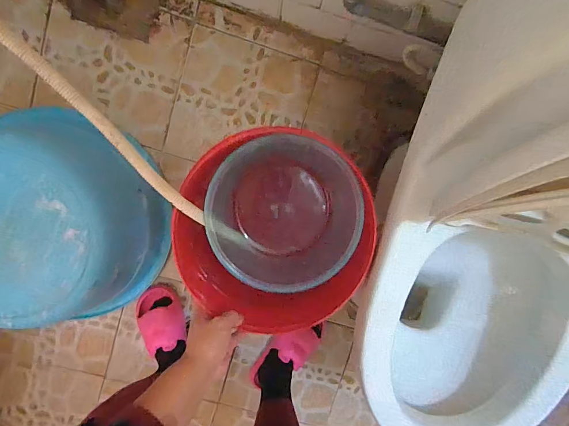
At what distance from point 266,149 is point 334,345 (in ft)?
1.90

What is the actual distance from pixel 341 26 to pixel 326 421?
98.0 cm

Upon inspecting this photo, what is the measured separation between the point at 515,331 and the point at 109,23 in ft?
3.24

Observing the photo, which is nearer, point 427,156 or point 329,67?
point 427,156

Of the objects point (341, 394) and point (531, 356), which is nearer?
point (531, 356)

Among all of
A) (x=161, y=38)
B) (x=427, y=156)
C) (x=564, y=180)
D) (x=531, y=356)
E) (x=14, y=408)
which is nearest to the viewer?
(x=564, y=180)

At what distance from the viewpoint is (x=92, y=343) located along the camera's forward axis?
82.2 cm

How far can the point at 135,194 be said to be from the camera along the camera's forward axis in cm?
67.6

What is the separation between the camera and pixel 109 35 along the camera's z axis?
28.28 inches

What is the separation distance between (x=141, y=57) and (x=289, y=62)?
0.33 metres

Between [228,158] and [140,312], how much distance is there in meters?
0.54

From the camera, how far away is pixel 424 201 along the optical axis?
1.437ft

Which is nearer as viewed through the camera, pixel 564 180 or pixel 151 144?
pixel 564 180

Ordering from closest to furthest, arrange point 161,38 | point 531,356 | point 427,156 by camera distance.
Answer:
point 427,156 < point 531,356 < point 161,38

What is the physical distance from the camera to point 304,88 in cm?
77.3

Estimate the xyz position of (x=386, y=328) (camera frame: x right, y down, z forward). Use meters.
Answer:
(0.149, 0.169, 0.485)

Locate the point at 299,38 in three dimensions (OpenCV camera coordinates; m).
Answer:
(0.034, -0.389, 0.739)

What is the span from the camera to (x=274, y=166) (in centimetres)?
54.4

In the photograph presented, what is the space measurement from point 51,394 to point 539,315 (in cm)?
105.2

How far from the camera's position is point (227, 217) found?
0.54 meters

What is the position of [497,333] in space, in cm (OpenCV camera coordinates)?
(37.7, 21.2, 58.7)

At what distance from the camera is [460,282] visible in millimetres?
661

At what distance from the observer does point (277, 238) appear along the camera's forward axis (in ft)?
1.81
